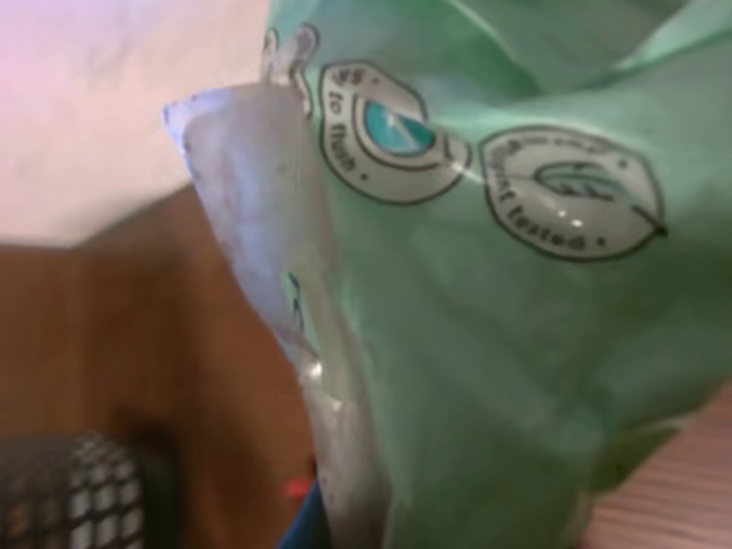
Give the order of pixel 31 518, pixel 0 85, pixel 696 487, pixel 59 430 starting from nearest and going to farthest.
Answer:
pixel 696 487
pixel 0 85
pixel 31 518
pixel 59 430

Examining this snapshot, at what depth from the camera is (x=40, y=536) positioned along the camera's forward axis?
477 millimetres

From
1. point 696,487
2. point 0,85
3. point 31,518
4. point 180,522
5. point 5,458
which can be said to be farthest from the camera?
point 180,522

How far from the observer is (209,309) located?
53.6 cm

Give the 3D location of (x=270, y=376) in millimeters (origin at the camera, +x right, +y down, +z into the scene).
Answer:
(-79, 86, 453)

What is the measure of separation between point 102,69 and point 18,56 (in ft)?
0.169

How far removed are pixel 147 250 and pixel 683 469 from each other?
0.602m

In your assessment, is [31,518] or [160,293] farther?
[160,293]

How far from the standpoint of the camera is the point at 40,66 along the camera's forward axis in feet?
1.292

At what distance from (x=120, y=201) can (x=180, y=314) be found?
191 mm

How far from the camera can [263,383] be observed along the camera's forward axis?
18.07 inches

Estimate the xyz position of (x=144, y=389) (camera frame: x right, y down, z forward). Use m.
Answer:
(-0.263, 0.137, 0.649)

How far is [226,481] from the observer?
0.502 m

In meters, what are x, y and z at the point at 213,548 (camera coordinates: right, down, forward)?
(-0.146, 0.263, 0.516)

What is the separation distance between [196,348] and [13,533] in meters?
0.210

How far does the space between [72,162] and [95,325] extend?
31.1cm

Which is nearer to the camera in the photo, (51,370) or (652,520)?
(652,520)

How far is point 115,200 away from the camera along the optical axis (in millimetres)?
668

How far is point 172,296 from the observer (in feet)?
1.972

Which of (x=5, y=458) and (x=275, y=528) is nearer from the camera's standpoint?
(x=275, y=528)

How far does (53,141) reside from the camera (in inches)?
20.09

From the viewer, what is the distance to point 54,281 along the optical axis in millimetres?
889

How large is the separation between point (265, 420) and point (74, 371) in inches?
21.46
